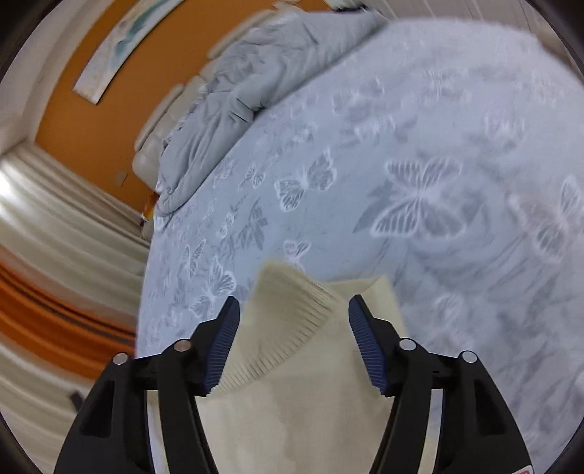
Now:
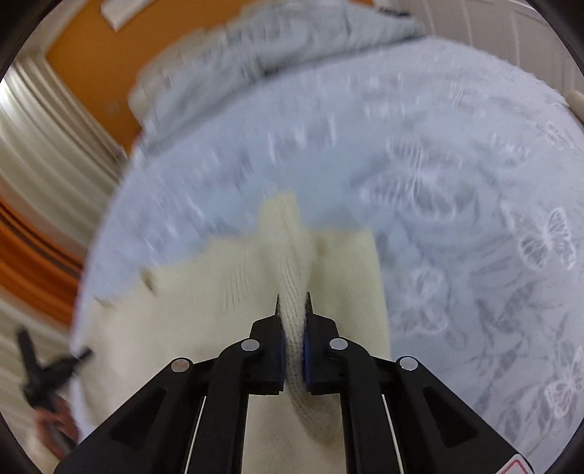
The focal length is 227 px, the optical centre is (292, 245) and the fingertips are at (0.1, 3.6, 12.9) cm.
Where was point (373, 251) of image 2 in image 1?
[391, 290]
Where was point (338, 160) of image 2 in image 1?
[343, 197]
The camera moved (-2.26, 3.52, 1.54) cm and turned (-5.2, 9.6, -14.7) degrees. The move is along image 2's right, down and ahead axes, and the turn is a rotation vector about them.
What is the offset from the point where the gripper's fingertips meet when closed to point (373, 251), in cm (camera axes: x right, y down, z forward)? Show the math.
Match in image 1: (391, 290)
Lens distortion: too large to triangulate
Estimated depth ~ 17.6 cm
Right of the camera ~ 6.5 cm
Down from the camera ~ 0.4 cm
From the fingertips = (right, down, depth) - fingertips = (6.5, 0.4, 17.6) - (0.1, 3.6, 12.9) = (6.4, -3.2, 4.7) cm
Between the fingers? no
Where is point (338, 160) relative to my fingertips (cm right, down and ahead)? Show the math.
Match in image 1: (343, 197)
Lens distortion: too large to triangulate
Estimated depth ~ 27.2 cm
Right of the camera ~ 5.8 cm
Down from the camera ~ -11.0 cm
From the fingertips = (right, down, depth) - fingertips = (5.8, -11.0, 27.2) - (0.1, 3.6, 12.9) = (5.7, -14.6, 14.3) cm
Between the fingers? no
